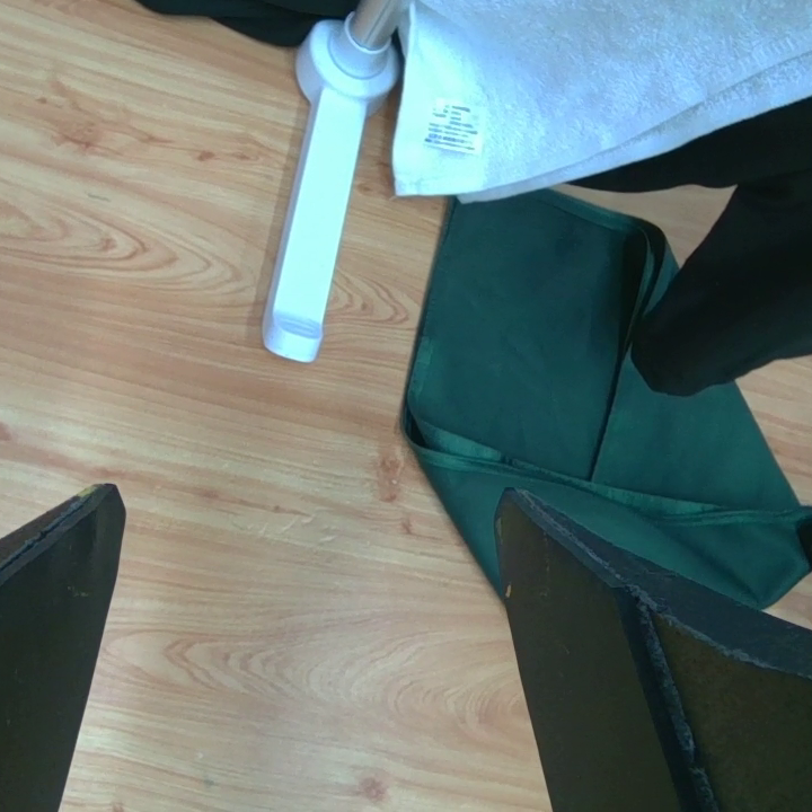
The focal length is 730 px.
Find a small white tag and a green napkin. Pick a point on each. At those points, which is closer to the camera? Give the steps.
Small white tag: at (453, 125), depth ~ 40.1 cm
Green napkin: at (534, 415), depth ~ 45.1 cm
Comparison: 40.1 < 45.1
Closer: small white tag
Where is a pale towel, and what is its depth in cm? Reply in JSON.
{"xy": [558, 88], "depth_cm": 36.4}
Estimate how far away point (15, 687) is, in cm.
9.7
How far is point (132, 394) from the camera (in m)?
0.389
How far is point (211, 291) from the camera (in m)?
0.409
